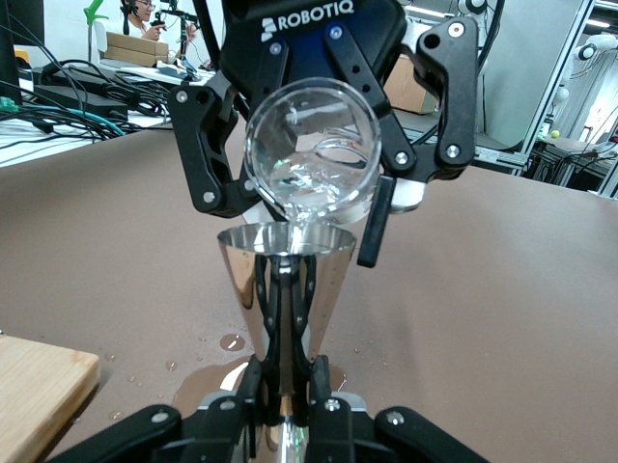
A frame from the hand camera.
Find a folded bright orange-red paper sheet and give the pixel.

No folded bright orange-red paper sheet visible

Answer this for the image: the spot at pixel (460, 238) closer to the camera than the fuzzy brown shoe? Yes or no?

Not visible

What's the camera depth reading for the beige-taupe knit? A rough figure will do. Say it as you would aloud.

No beige-taupe knit in this image

Which of the spot at pixel (6, 232) and the spot at pixel (303, 285) is the camera farther from?

The spot at pixel (6, 232)

Depth of the cone cup from the viewer? A rough figure will do. Say it as you would aloud.

Eleven centimetres

